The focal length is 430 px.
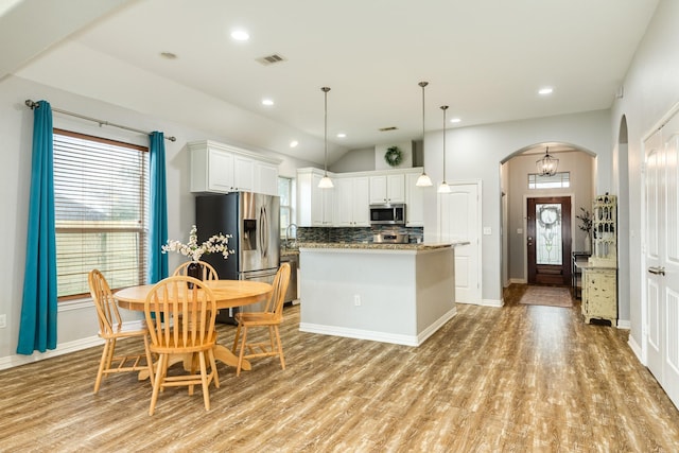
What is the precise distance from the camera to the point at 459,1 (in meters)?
3.17

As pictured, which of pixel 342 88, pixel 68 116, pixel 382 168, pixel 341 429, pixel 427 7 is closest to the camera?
pixel 341 429

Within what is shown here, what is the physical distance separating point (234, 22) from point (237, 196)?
2.44 metres

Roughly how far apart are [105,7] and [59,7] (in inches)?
9.7

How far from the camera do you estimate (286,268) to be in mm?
3844

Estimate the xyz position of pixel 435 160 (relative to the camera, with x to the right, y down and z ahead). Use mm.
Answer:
(1575, -1079, 7031)

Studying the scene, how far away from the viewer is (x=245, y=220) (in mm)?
5605

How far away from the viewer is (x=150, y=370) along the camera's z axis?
306cm

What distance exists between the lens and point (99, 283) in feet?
10.7

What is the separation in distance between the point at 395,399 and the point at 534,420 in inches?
35.2

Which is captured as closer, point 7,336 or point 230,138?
point 7,336

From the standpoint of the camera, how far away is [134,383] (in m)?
3.33

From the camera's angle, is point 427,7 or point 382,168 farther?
point 382,168

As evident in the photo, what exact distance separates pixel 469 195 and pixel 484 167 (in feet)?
1.63

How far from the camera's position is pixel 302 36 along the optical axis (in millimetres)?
3732

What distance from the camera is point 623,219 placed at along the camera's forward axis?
16.5 ft

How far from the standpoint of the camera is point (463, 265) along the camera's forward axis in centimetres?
688

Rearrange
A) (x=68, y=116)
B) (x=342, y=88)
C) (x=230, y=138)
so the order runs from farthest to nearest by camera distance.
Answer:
(x=230, y=138) > (x=342, y=88) > (x=68, y=116)

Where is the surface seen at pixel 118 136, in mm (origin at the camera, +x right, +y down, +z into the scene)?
(-2464, -1005, 4773)

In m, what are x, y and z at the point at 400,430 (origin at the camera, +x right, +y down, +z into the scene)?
(0.37, 1.22, 2.56)

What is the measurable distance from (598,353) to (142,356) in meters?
4.29

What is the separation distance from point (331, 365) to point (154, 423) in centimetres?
156

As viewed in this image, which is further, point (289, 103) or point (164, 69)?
point (289, 103)
